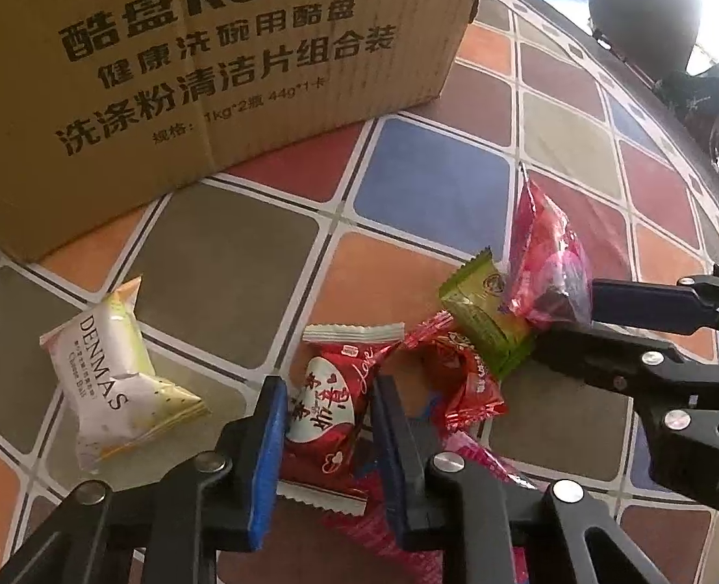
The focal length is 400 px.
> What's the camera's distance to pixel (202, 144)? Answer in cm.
Around 14.1 cm.
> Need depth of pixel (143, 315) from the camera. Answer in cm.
Around 13.6 cm.
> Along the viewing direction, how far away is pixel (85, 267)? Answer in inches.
Around 5.5 in.
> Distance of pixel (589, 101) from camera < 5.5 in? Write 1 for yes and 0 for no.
0
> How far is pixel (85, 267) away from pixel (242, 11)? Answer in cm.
Around 12.0 cm.
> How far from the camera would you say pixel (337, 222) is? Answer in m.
Around 0.161 m.
